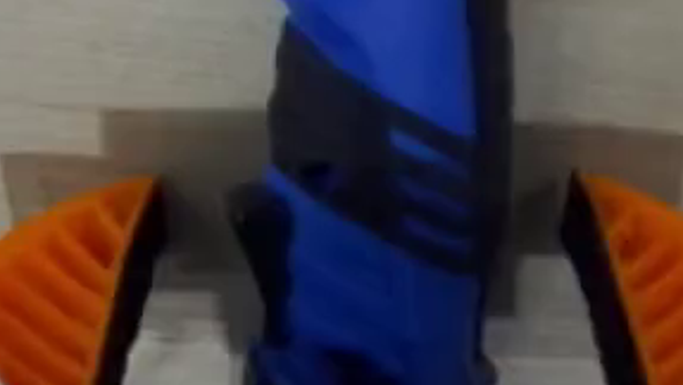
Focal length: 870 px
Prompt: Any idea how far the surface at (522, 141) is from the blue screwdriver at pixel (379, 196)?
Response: 4.1 cm.

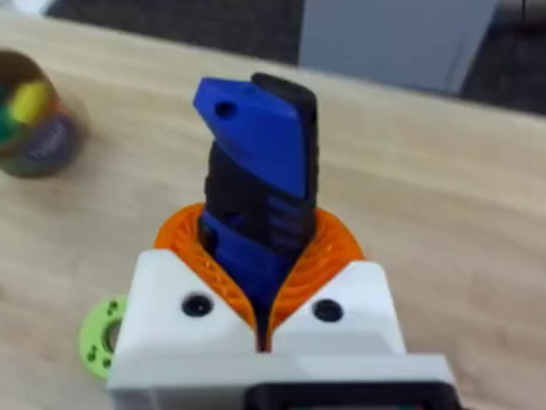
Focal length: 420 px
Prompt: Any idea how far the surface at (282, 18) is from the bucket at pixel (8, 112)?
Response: 153.7 cm.

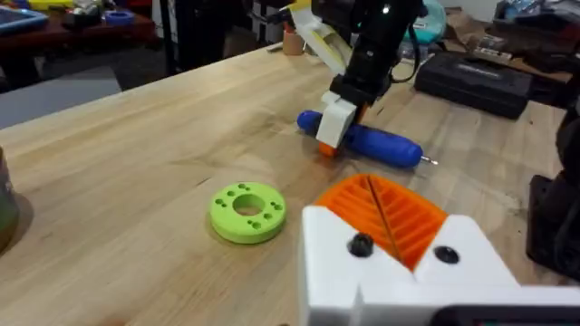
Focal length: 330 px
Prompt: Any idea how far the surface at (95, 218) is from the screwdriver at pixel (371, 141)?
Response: 37.5 cm.

